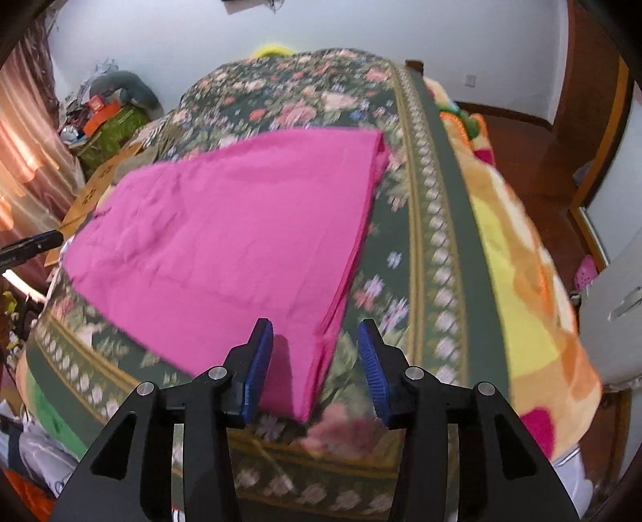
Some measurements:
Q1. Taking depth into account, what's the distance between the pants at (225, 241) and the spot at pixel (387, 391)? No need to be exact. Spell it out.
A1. Sixteen centimetres.

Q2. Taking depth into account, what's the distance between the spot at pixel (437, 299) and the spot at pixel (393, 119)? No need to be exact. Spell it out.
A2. Twenty-six centimetres.

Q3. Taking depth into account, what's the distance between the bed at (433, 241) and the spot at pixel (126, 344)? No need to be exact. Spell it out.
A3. Twenty-four centimetres.

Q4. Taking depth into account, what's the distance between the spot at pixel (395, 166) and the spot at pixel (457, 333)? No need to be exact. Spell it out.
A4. Eighteen centimetres.

